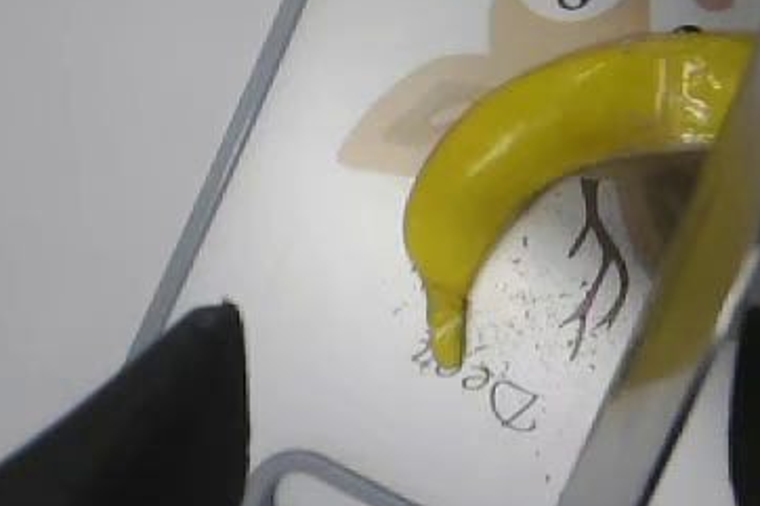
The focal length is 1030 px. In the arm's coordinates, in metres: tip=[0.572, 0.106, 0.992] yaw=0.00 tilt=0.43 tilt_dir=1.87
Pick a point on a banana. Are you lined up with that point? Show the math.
Banana: pixel (641, 95)
Spot straight below the gripper: (565, 247)
Error right in the image ≈ 0.024 m
Error up in the image ≈ 0.047 m
Image right, in the arm's axes = (cos(yaw), sin(yaw)) = (cos(0.00), sin(0.00)) = (1.000, 0.000)
Image up, in the arm's axes = (-sin(yaw), cos(yaw)) = (0.000, 1.000)
Move = error right × image right + error up × image up = 0.024 × (1.000, 0.000) + 0.047 × (0.000, 1.000) = (0.024, 0.047) m
New position = tip + move = (0.572, 0.106) + (0.024, 0.047) = (0.596, 0.153) m
Length of the move = √(0.024² + 0.047²) = 0.053 m
Lined up (within 0.02 m)? 0.053 ≥ 0.02, so no
